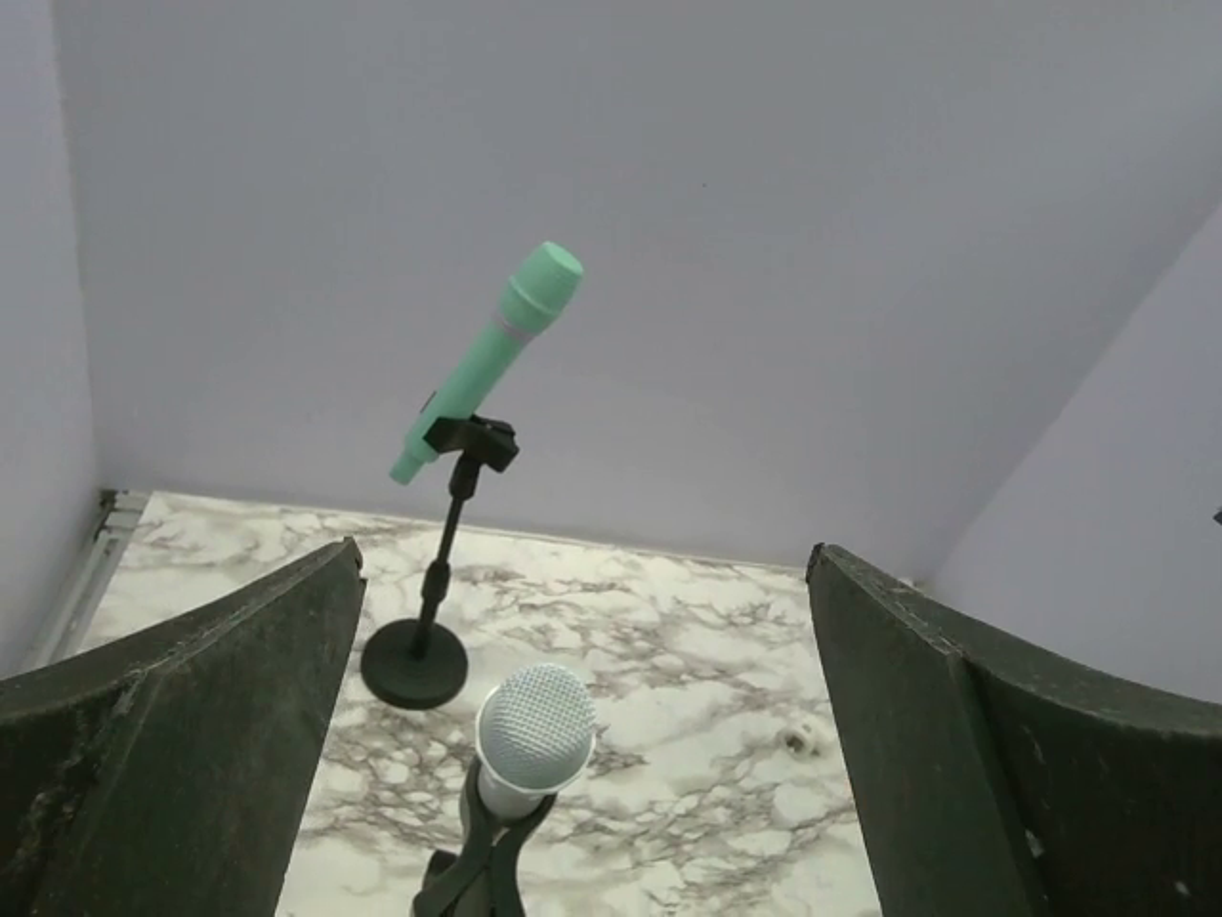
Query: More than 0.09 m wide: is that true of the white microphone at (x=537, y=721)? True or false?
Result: False
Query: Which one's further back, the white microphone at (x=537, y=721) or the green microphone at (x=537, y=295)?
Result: The green microphone
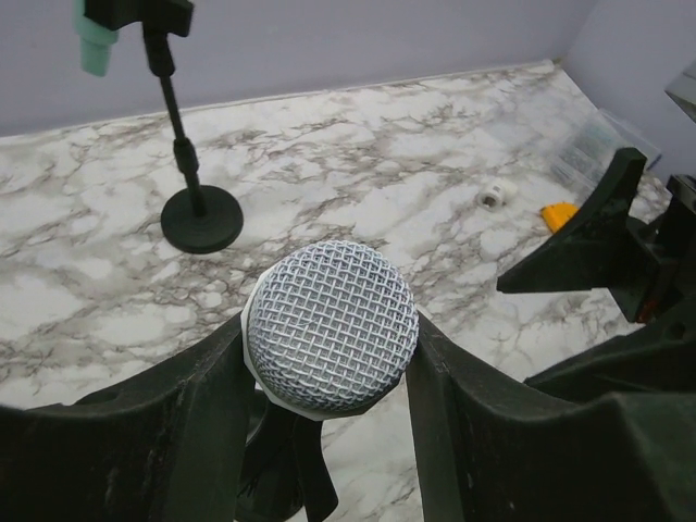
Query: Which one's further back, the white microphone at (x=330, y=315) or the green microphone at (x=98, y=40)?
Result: The green microphone
